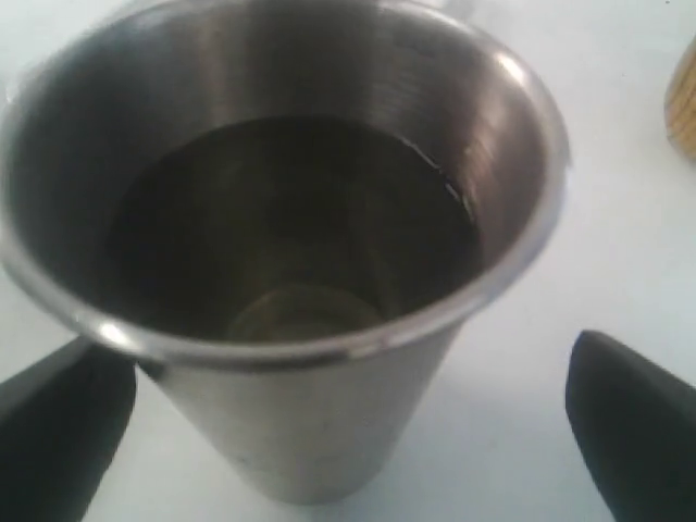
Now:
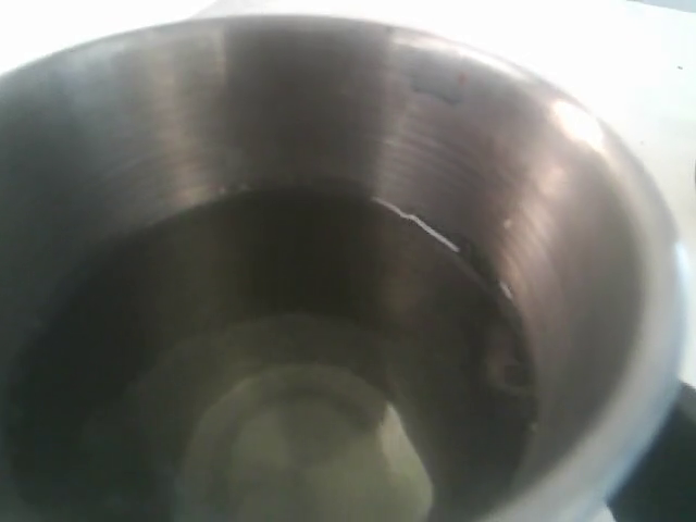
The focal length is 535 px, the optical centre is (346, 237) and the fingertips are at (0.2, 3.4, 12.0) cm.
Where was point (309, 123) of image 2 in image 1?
[314, 69]
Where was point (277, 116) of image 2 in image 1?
[289, 64]
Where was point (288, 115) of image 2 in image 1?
[297, 63]
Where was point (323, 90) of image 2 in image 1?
[325, 42]
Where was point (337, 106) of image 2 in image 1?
[336, 54]
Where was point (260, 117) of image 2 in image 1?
[275, 65]
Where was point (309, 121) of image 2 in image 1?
[314, 67]
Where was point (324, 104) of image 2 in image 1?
[326, 54]
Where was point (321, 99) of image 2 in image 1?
[323, 49]
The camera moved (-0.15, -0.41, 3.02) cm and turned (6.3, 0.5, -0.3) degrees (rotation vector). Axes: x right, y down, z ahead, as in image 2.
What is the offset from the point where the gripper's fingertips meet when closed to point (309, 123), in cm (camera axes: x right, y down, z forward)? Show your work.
Match in image 1: (314, 69)
Lens distortion: small
Corrected for the turn = (314, 69) rotated by (-6.3, -0.5, 0.3) degrees = (311, 131)
Disparity in y = 131 - 123 = 8 px, too small to triangulate
Depth by eye ≈ 10.5 cm
Right of the camera = (x - centre x) · depth / focal length = (309 - 346) · 10.5 / 535 = -0.7 cm
Down from the camera = (y - centre y) · depth / focal length = (123 - 237) · 10.5 / 535 = -2.2 cm
Offset = (right, down, depth) - fingertips = (-0.7, -2.2, 10.5) - (0.2, 3.4, 12.0) = (-0.9, -5.6, -1.5) cm
Between the fingers? no
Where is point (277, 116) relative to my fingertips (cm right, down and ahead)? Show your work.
Match in image 1: (289, 64)
Lens distortion: small
Corrected for the turn = (289, 64) rotated by (-6.3, -0.5, 0.3) degrees = (287, 127)
Disparity in y = 127 - 116 = 11 px
Pixels from centre = 127 - 237 = -110 px
Depth = (focal length · move down - pixels from centre · move ahead) / disparity = (535 · (-0.41) - (-110) · 3.02) / 11 = (-219.35 - (-332.2)) / 11 = 112.85 / 11 = 10.3 cm
Right of the camera = (x - centre x) · depth / focal length = (277 - 346) · 10.3 / 535 = -1.3 cm
Down from the camera = (y - centre y) · depth / focal length = (116 - 237) · 10.3 / 535 = -2.3 cm
Offset = (right, down, depth) - fingertips = (-1.3, -2.3, 10.3) - (0.2, 3.4, 12.0) = (-1.5, -5.7, -1.7) cm
Between the fingers? no
